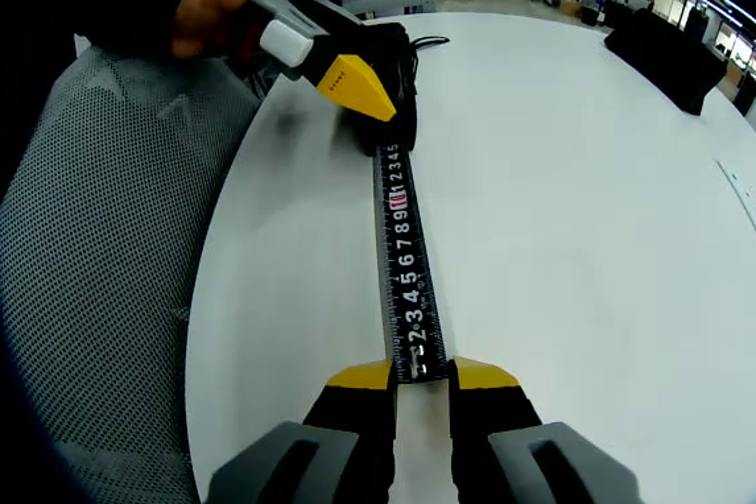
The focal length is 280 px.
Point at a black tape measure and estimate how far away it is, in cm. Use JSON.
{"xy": [410, 317], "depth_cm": 12.5}
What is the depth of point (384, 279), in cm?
14.5
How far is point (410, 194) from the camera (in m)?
0.163
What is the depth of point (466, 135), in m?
0.215
